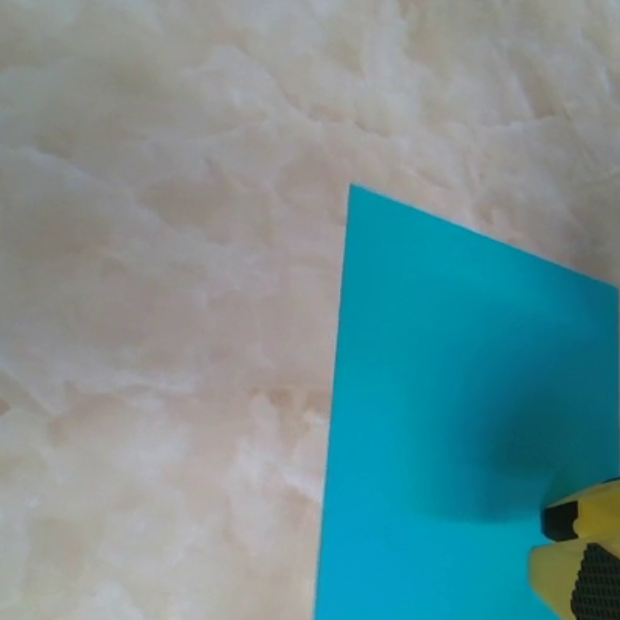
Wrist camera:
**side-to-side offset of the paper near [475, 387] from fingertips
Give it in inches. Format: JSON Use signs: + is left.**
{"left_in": -3.4}

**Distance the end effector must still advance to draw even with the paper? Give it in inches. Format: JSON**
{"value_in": 6.6}

